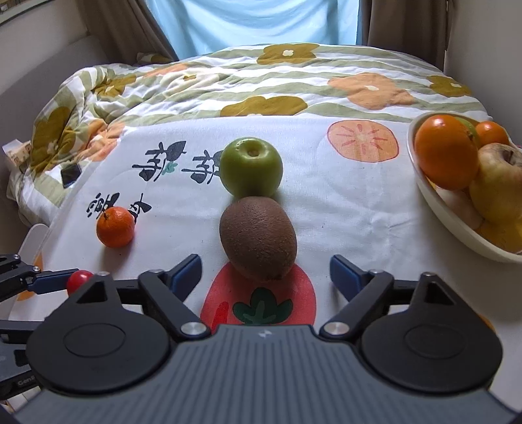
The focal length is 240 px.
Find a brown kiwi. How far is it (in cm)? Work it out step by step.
Position in the image: (256, 230)
Edge pixels: (228, 256), (291, 222)
Apparent size = sqrt((291 - 228)**2 + (256 - 222)**2) = 72 px
Actual size ~ 4.8 cm
Distance from the camera = focal length * actual size / apparent size = 240 * 4.8 / 72 = 16.0 cm
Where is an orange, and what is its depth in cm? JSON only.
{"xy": [446, 150], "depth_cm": 13.4}
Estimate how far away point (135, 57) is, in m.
1.31
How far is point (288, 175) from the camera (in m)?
0.23
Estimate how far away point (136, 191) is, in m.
0.24
